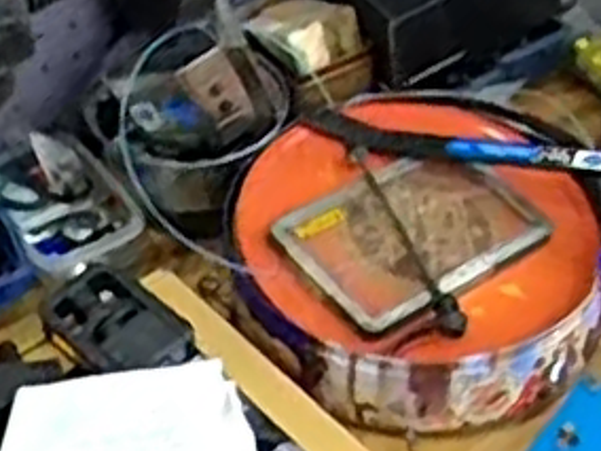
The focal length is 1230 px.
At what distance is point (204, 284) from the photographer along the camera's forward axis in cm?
97.5

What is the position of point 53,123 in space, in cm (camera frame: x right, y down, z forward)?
(-20.2, -8.3, 102.0)

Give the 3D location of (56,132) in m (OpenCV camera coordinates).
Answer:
(-0.201, -0.076, 1.024)

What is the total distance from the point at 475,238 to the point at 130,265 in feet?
0.955

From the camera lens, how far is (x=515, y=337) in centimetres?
86.4

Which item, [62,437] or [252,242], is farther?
[252,242]

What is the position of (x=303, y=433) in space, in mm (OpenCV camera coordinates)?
(2, 137, 808)

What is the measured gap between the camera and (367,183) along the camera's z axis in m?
0.946

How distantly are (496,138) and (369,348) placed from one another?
0.775 ft

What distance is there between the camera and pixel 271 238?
2.955ft

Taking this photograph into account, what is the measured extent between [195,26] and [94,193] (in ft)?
0.552

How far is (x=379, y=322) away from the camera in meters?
0.845

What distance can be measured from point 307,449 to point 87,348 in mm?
171

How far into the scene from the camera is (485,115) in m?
1.020

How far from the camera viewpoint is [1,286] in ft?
3.135

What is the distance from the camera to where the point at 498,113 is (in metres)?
1.026

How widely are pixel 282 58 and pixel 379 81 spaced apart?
10.2 centimetres

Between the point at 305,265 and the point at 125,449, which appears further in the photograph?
the point at 305,265

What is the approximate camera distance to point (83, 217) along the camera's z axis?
1025mm

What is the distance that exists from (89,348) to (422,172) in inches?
11.45
